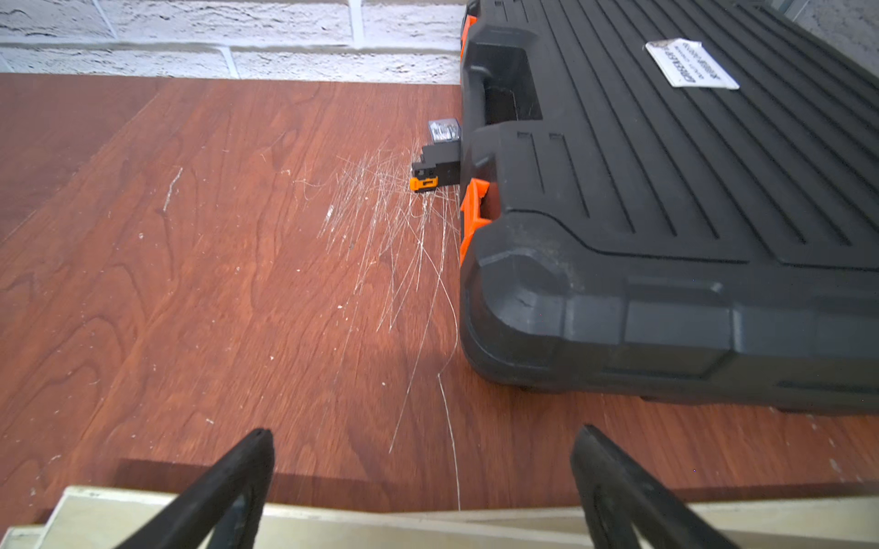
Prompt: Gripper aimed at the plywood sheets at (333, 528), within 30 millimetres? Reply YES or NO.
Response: NO

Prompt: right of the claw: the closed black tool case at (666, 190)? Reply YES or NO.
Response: YES

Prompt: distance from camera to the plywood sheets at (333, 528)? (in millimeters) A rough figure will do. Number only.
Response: 134

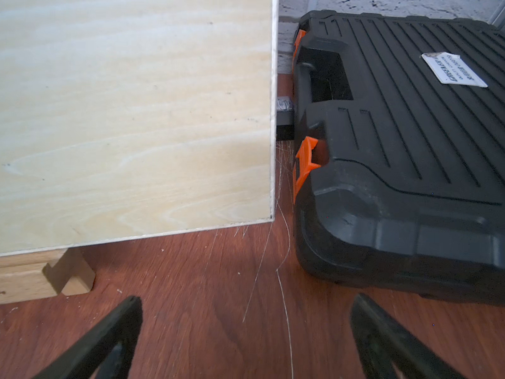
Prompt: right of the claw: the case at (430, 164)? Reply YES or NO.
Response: YES

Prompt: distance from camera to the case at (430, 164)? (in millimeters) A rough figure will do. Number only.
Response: 135

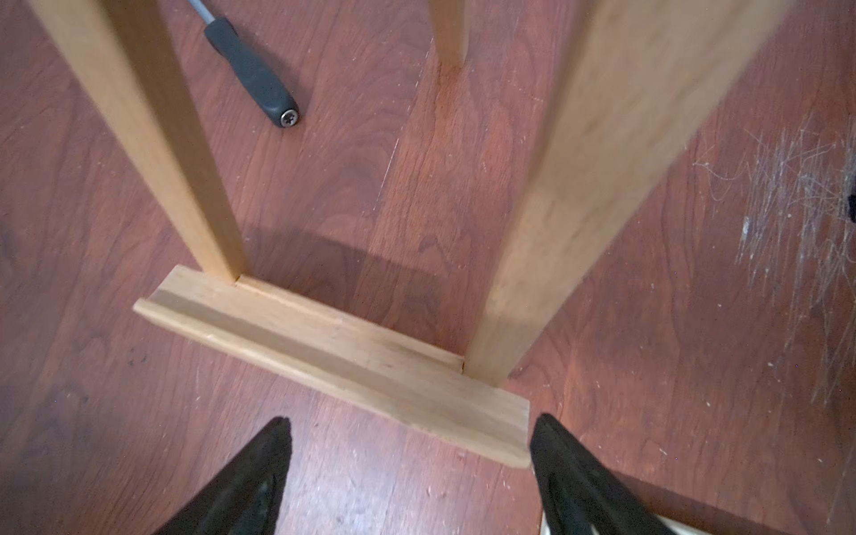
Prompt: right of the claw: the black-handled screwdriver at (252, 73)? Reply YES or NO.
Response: NO

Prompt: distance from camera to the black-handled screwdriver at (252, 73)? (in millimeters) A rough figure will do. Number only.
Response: 209

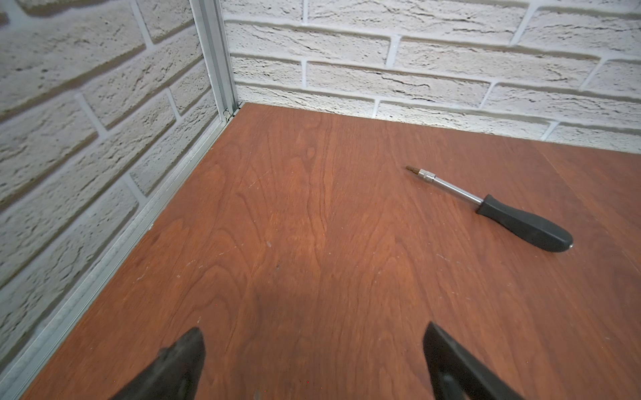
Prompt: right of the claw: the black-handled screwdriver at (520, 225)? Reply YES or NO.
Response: YES

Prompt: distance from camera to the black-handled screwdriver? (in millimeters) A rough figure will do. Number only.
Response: 248

